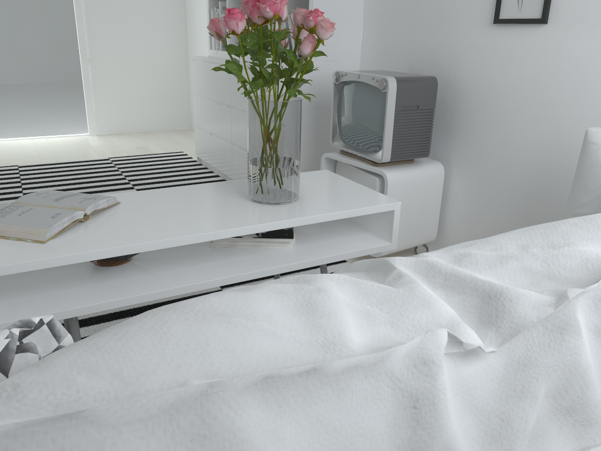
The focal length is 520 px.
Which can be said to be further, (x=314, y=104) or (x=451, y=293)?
(x=314, y=104)

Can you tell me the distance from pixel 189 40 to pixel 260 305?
5.49 m

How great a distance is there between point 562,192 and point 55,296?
1.70 metres

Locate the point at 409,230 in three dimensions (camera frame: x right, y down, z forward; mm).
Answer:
(485, 22, 2321)

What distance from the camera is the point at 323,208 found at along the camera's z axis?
1557mm

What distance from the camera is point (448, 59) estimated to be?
7.48 ft

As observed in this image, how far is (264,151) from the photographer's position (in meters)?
1.52

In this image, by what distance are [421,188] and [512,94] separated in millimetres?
527

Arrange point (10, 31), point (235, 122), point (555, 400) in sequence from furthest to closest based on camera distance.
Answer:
point (10, 31)
point (235, 122)
point (555, 400)

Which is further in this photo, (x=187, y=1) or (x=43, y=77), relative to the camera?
(x=43, y=77)

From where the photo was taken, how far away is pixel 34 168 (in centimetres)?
391

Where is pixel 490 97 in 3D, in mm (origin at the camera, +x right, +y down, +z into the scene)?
(770, -520, 2110)

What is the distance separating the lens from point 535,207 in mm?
1999

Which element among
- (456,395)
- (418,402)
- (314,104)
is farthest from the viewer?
(314,104)

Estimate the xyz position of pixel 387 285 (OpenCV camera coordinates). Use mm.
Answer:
(56, 39, 336)

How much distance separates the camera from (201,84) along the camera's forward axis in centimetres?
385

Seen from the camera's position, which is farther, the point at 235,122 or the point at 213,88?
the point at 213,88

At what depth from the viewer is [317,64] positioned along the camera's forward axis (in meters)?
2.72

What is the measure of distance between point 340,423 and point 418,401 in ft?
0.16

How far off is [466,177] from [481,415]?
6.90 feet

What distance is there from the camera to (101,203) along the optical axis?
147 cm

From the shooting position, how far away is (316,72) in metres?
2.73

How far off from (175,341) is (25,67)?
1098cm
